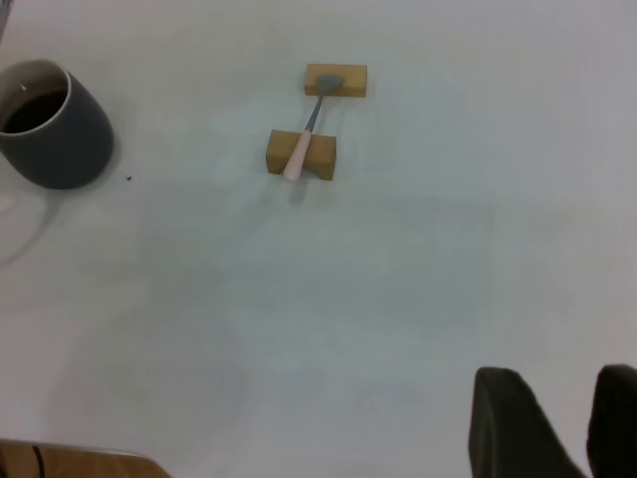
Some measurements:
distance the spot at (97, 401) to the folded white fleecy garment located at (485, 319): not visible
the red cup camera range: no red cup in this image
pixel of the spoon: (305, 148)
